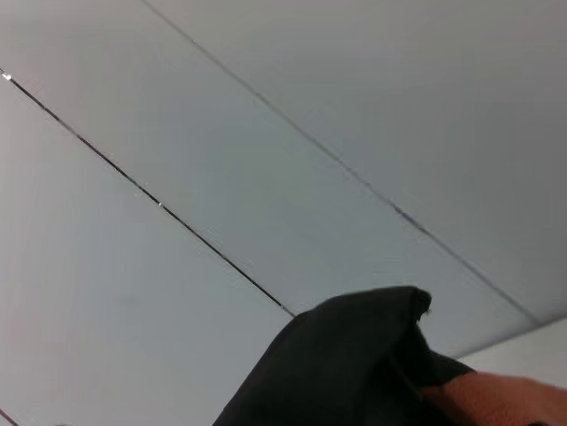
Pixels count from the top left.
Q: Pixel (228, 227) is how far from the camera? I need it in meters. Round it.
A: 0.93 m
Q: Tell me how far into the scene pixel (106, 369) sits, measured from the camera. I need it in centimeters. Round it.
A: 89 cm
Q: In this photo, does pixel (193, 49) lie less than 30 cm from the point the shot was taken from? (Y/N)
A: N
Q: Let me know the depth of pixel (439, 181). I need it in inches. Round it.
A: 24 in
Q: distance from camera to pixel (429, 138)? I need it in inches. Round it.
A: 23 in
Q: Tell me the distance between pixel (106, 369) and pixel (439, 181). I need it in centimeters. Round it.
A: 59 cm
